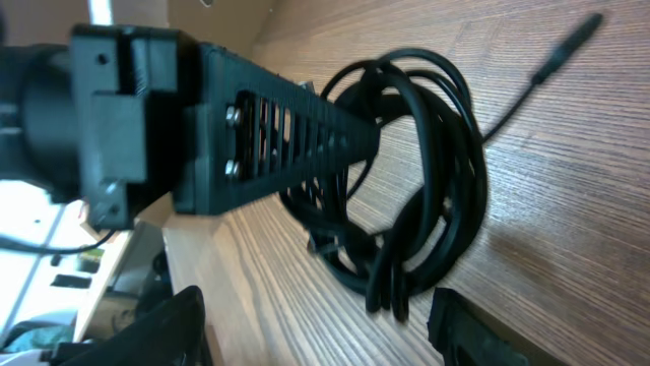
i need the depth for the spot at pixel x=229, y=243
495 mm.
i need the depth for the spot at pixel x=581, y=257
166 mm.
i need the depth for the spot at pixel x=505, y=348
61 mm.
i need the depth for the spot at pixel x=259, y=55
724 mm.
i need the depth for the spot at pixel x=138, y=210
112 mm.
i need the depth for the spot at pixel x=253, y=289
396 mm.
